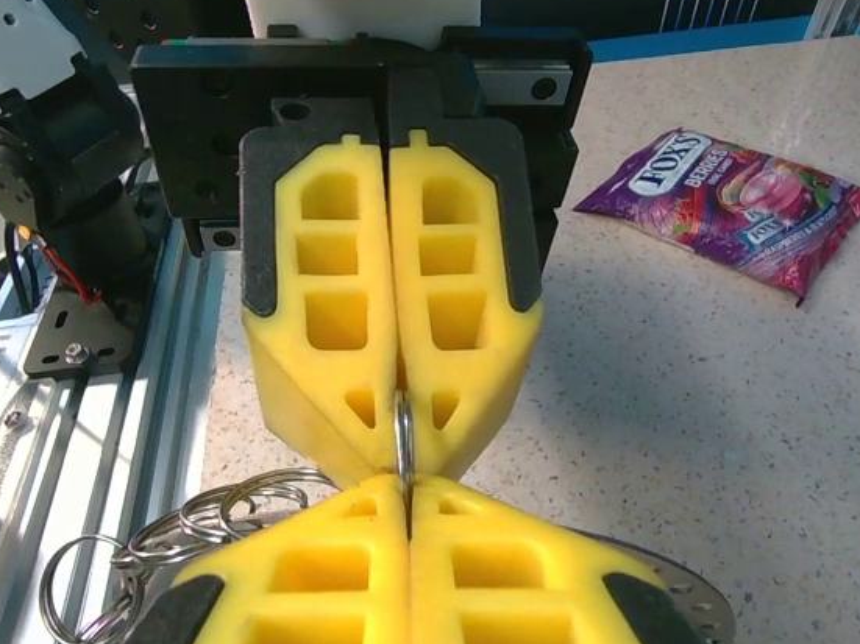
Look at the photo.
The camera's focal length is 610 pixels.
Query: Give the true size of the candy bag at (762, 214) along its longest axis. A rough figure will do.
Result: around 6 inches
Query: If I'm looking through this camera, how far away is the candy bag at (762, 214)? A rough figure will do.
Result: around 16 inches
